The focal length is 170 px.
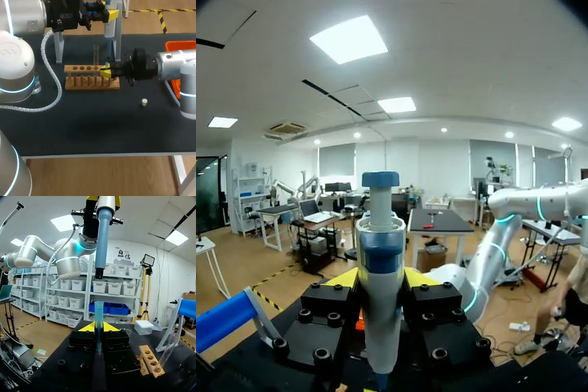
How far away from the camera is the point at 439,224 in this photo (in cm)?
192.6

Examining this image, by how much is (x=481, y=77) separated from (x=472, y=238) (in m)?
3.103

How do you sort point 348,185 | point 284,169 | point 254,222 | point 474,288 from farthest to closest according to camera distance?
point 348,185 → point 284,169 → point 254,222 → point 474,288

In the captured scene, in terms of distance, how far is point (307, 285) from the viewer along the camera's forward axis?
5.804 ft

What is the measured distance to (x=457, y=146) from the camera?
188.28 inches

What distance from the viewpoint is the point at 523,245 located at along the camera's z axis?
2.812 m

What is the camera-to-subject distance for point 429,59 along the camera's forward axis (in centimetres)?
147.9

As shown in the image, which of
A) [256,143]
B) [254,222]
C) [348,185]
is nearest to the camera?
[254,222]

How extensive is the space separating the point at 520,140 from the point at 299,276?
598.6 cm

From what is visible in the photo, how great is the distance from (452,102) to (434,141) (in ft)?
7.634

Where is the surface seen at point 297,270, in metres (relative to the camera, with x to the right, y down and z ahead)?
(-1.359, 1.070, 2.057)

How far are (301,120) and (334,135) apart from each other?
1.258m

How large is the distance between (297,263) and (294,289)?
714 millimetres

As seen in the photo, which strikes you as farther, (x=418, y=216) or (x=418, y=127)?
(x=418, y=127)

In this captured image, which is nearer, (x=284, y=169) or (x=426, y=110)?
(x=426, y=110)

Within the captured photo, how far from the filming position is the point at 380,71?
1754mm

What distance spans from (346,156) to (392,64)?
14.028 ft

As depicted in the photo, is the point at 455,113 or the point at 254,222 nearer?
the point at 455,113

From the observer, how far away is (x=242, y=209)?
10.363 feet

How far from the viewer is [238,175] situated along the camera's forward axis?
3012 mm

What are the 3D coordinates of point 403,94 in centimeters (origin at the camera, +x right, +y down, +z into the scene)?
(21.1, -161.9, 242.1)

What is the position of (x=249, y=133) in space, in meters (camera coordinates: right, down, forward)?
(-3.523, -1.649, 3.050)

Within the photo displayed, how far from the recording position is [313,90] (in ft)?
6.570
